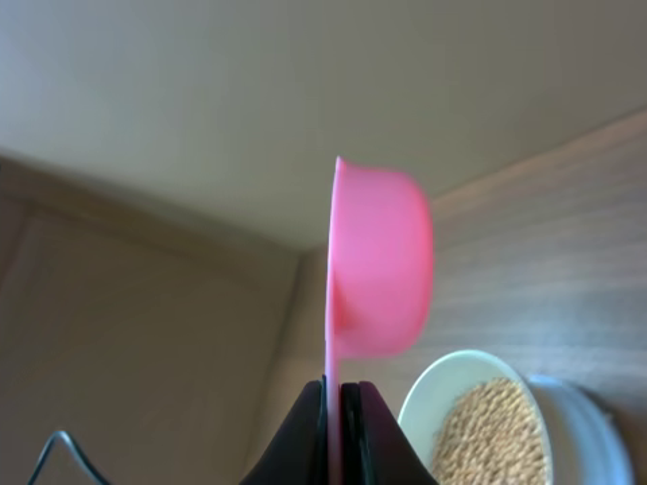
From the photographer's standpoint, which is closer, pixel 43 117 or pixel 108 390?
pixel 43 117

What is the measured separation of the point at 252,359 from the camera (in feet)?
3.43

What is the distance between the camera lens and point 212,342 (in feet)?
3.35

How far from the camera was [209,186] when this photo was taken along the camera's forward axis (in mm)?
847

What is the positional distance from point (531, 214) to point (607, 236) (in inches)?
3.91

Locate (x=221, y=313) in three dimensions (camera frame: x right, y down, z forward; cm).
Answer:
(-23.8, 16.7, 104.1)

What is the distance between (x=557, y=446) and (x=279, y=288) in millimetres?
862

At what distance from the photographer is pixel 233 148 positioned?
68.0cm

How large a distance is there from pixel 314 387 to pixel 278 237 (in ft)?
3.18

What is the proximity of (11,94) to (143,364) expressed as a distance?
0.57 metres

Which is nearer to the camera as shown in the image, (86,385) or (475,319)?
(475,319)

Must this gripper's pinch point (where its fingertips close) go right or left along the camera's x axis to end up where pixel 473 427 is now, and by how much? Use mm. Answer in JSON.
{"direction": "right", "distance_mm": 133}

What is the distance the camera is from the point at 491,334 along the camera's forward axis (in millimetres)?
478

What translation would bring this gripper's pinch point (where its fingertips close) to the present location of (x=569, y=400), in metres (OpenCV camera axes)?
(0.190, 0.090, 0.240)

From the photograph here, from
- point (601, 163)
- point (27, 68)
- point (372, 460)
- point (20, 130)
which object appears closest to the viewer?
point (372, 460)

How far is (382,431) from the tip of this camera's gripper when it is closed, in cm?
2.8

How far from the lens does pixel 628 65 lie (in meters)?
0.36

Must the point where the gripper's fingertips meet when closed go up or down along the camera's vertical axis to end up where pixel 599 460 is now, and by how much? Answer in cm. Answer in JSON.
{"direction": "down", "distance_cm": 12.2}

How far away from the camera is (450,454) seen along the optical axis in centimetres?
39.3

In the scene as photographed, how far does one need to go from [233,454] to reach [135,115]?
75.6 centimetres

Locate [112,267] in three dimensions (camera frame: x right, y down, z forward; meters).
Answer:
(-0.465, 0.055, 0.983)

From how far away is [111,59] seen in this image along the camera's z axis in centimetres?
53.8

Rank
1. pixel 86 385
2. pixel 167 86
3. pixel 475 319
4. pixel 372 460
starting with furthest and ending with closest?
pixel 86 385
pixel 167 86
pixel 475 319
pixel 372 460

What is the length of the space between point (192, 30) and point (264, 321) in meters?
0.74

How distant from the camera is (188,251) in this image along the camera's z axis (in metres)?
1.04

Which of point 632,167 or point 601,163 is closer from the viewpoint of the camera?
point 632,167

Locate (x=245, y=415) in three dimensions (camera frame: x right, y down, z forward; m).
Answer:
(-0.178, 0.402, 1.020)
